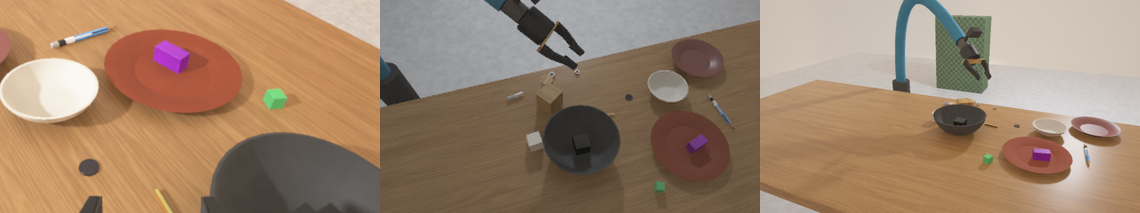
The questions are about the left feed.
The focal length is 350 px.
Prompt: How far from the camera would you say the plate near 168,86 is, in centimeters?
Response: About 45.7 cm.

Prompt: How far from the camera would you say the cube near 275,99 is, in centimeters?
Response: About 45.3 cm.

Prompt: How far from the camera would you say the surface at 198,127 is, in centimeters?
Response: About 41.6 cm.

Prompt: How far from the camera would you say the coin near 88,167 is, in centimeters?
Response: About 34.2 cm.

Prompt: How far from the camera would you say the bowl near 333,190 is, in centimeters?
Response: About 35.2 cm.

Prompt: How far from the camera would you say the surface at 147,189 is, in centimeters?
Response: About 33.9 cm.

